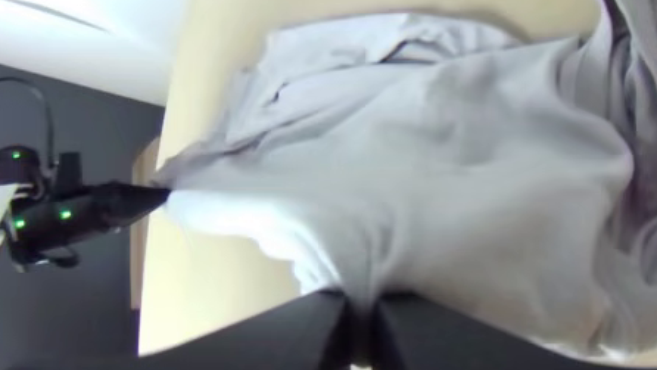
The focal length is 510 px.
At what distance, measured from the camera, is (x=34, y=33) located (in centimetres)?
116.2

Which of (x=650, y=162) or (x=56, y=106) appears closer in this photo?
(x=650, y=162)

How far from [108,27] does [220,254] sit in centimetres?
79.0

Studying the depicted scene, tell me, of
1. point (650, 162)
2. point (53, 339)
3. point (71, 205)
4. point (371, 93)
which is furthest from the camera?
point (53, 339)

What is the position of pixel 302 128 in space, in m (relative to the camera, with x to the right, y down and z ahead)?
(-0.023, -0.050, 0.453)

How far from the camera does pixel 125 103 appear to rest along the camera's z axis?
5.830 ft

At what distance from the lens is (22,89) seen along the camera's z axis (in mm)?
1524

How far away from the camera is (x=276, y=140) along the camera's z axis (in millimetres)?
483

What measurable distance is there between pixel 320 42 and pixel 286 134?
98 millimetres

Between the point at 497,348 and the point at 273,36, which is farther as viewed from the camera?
the point at 273,36

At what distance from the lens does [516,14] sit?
0.321 meters

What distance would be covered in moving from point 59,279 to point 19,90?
2.176 feet

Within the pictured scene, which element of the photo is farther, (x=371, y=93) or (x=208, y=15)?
(x=208, y=15)

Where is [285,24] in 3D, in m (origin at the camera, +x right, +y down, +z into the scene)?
(-0.051, -0.181, 0.553)

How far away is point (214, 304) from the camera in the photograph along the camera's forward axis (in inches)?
22.63

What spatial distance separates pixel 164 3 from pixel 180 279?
590 mm

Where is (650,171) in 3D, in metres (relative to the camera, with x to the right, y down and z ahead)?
(0.151, -0.005, 0.204)

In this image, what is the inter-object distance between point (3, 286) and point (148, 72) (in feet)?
2.799

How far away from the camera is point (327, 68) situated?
1.491ft

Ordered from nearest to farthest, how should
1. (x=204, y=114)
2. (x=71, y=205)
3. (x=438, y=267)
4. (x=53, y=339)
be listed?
(x=438, y=267)
(x=71, y=205)
(x=204, y=114)
(x=53, y=339)

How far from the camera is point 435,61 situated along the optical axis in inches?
14.30

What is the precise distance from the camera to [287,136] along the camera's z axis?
0.469m

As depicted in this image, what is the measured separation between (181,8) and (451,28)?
763 millimetres
